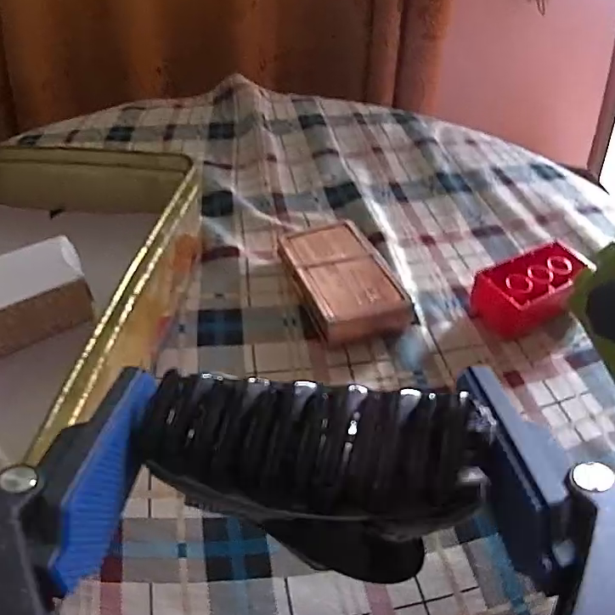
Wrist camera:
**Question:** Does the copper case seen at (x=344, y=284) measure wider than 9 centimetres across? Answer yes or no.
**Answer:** no

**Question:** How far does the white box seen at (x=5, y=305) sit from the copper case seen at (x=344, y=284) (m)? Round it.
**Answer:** 0.15 metres

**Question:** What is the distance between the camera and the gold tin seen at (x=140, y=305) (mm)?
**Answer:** 188 millimetres

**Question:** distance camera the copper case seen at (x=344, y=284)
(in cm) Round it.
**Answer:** 24 centimetres

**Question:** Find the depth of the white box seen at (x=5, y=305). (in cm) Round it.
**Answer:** 19 centimetres

